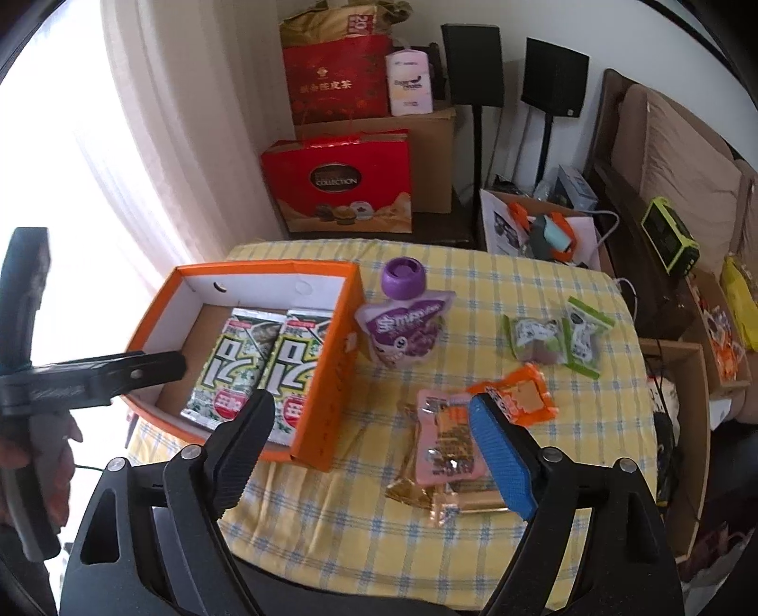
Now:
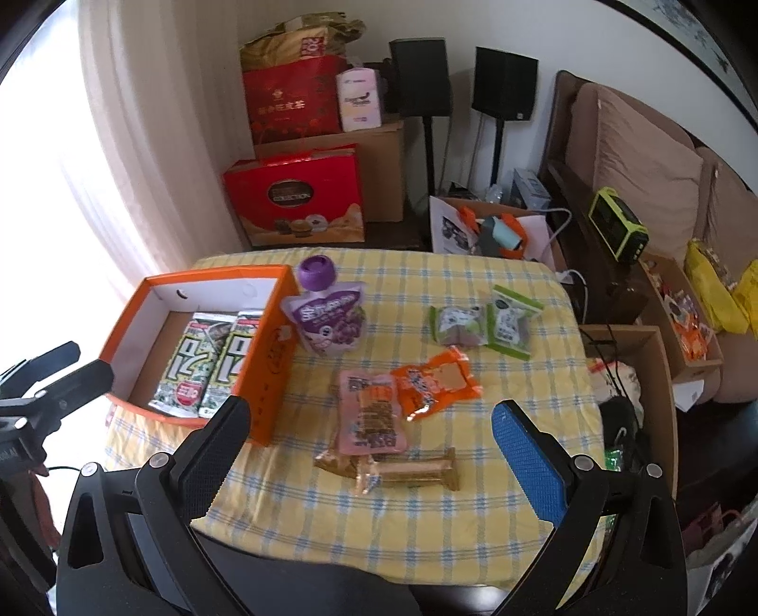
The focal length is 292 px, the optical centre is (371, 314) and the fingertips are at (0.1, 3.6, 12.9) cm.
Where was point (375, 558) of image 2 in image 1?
[445, 589]
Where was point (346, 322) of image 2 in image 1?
[423, 333]
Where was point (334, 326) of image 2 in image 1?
[409, 337]
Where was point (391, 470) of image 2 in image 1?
[472, 501]
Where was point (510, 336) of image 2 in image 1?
[583, 353]
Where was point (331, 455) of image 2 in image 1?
[405, 484]
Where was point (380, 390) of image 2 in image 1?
[460, 412]
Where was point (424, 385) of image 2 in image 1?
[503, 405]
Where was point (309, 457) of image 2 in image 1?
[376, 484]
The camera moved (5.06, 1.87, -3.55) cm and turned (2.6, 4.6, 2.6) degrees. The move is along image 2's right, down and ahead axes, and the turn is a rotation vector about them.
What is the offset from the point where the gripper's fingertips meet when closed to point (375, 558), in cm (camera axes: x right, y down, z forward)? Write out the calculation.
Same point in image 1: (445, 589)
Lens distortion: too large to triangulate
Depth by eye ≈ 17.3 cm
Right of the camera ≈ 0.3 cm
Down from the camera ≈ 19.5 cm
From the fingertips = (right, down, depth) − fingertips = (0.3, 19.5, 17.3) − (0.1, 3.6, 12.9) = (0.2, 15.9, 4.4) cm
Would closing now pinch that exact spot? no
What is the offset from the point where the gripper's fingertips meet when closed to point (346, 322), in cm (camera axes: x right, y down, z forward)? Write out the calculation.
Same point in image 1: (423, 333)
Lens distortion: small
Without the rotation = (423, 333) rotated by (-2.6, -4.6, -2.6) degrees = (400, 344)
Disparity in x = 400 − 346 = 54 px
Pixels from centre = 400 − 371 = 29 px
Depth = (focal length × move right − pixels from centre × move ahead) ÷ disparity = (292 × 5.06 − 29 × (-3.55)) ÷ 54 = (1477.52 − (-102.95)) ÷ 54 = 1580.47 ÷ 54 = 29.3 cm
Right of the camera = (x − centre x) × depth ÷ focal length = (346 − 371) × 29.3 ÷ 292 = -2.5 cm
Down from the camera = (y − centre y) × depth ÷ focal length = (322 − 314) × 29.3 ÷ 292 = 0.8 cm
From the fingertips = (right, down, depth) − fingertips = (-2.5, 0.8, 29.3) − (0.1, 3.6, 12.9) = (-2.6, -2.8, 16.4) cm
Would closing now pinch that exact spot? no
